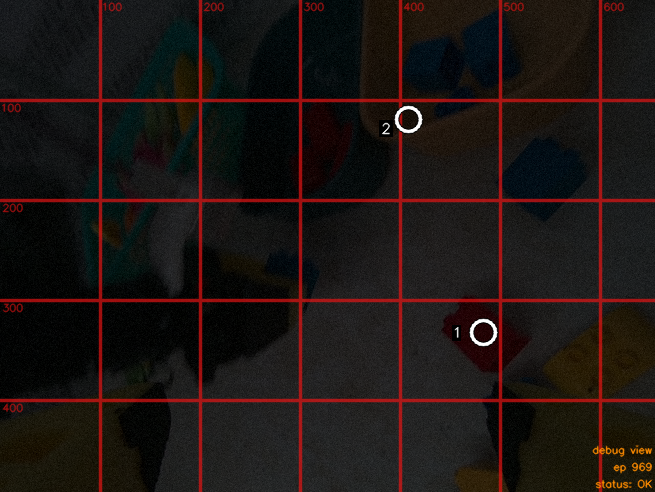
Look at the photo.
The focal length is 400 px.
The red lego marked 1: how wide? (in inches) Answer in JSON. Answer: {"value_in": 1.3}
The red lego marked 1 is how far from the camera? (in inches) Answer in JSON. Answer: {"value_in": 9.8}
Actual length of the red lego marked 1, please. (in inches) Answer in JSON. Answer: {"value_in": 1.8}
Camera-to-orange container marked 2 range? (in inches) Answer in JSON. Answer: {"value_in": 14.2}
